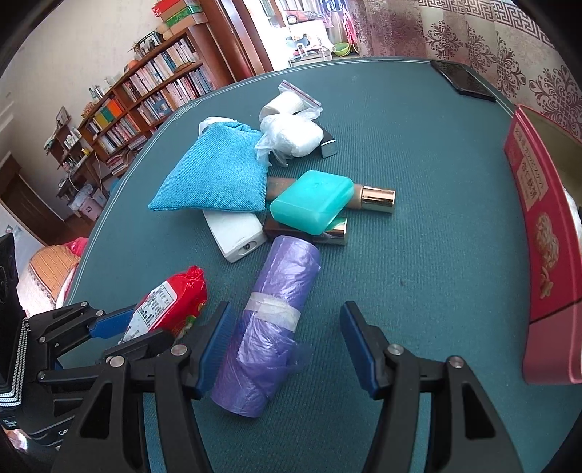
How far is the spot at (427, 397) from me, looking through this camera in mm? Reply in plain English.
From the viewpoint of this photo, the spot at (427, 397) is 88 millimetres away.
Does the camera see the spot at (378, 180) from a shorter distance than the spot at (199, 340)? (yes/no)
no
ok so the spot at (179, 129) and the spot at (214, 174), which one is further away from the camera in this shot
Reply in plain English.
Comparing the spot at (179, 129) with the spot at (214, 174), the object at greater depth is the spot at (179, 129).
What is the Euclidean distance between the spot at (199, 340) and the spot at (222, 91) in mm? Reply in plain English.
distance from the spot at (199, 340) to the spot at (222, 91) is roughly 560 millimetres
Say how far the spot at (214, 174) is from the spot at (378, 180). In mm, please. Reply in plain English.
Measured point to point, the spot at (214, 174) and the spot at (378, 180) are 135 millimetres apart.
